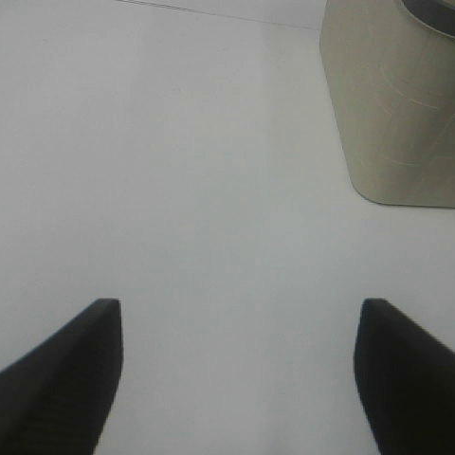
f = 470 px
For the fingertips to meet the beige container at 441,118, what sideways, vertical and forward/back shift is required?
right 6.8 inches, then up 0.1 inches, then forward 11.6 inches

